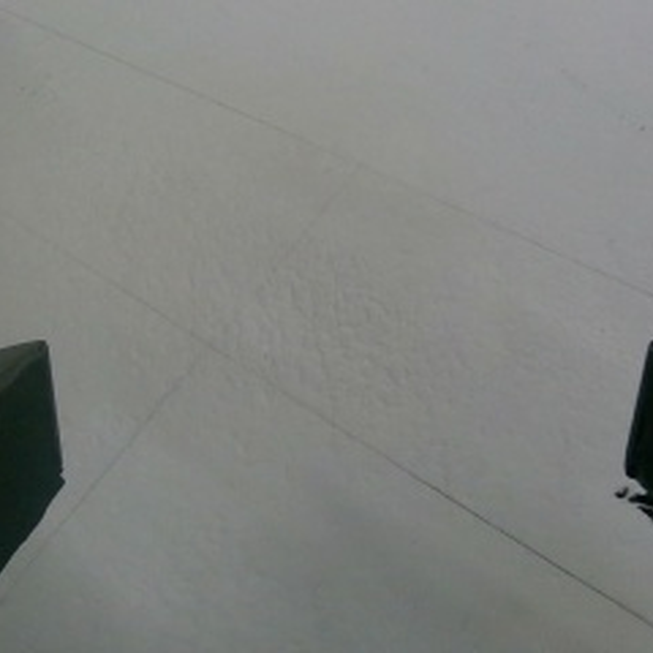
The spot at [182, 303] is 0.0 cm above the table.
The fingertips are 7.1 cm off the table.
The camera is 17.4 cm above the table.
